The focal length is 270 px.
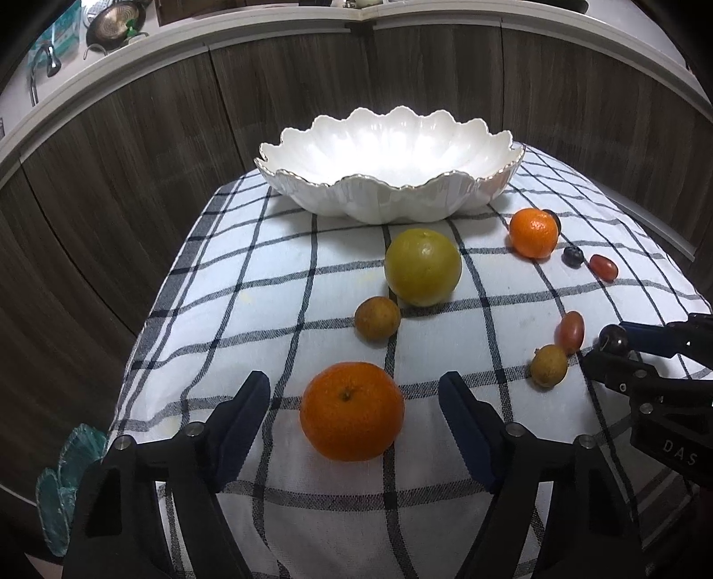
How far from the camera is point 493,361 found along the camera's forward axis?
0.136m

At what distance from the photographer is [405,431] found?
0.120m

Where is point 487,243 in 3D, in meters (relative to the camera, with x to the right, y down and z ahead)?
(0.114, -0.050, 0.206)

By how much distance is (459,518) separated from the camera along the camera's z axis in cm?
8.6

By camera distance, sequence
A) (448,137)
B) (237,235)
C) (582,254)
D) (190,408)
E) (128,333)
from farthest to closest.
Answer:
(128,333) > (448,137) > (237,235) > (582,254) > (190,408)

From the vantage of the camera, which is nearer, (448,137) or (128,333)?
(448,137)

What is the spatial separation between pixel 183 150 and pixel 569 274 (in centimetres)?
58.7

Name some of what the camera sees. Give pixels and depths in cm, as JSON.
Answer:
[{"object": "white scalloped bowl", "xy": [388, 196], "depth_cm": 17.1}, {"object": "checked cloth", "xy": [276, 276], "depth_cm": 20.9}, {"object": "green-yellow fruit", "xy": [422, 266], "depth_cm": 14.4}]

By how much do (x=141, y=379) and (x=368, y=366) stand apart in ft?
0.544

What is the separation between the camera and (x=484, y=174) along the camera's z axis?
254 millimetres

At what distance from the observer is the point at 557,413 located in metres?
0.106

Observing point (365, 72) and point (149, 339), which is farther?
point (365, 72)

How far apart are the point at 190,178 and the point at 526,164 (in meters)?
0.580

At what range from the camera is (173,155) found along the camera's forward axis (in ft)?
1.197

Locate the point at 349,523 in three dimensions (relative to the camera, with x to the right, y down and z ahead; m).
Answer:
(-0.001, 0.098, 0.092)

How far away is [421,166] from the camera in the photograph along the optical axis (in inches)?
12.41

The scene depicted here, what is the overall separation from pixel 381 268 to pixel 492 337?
94 millimetres

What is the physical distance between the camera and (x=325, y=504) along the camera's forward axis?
0.099m
